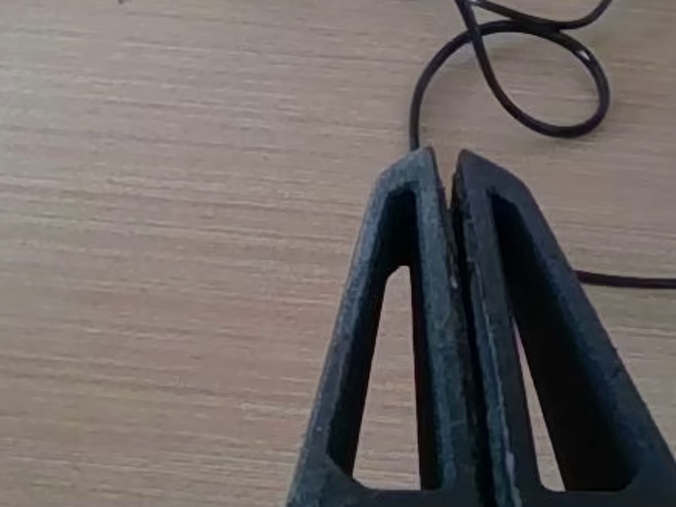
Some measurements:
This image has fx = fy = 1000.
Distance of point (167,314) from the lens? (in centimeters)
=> The depth is 31.9cm.
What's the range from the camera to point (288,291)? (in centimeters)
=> 32.8cm from the camera.
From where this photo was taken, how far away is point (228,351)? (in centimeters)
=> The camera is 31.0cm from point (228,351).
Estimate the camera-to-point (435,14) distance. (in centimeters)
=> Approximately 43.1cm.
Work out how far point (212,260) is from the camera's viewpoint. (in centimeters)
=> 33.5cm.
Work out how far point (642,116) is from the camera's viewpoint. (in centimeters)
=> Point (642,116) sits about 39.7cm away.
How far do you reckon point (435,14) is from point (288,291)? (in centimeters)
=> My estimate is 16.6cm.
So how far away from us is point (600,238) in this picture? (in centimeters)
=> Around 35.4cm.
